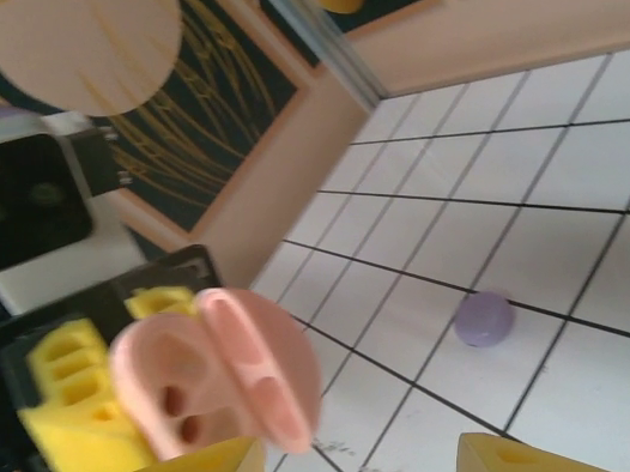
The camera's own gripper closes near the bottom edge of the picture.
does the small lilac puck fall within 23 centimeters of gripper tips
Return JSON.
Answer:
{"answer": false}
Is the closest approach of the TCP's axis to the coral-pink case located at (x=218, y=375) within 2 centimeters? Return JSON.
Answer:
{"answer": false}
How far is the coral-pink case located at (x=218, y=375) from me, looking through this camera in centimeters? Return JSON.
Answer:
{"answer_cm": 12.6}
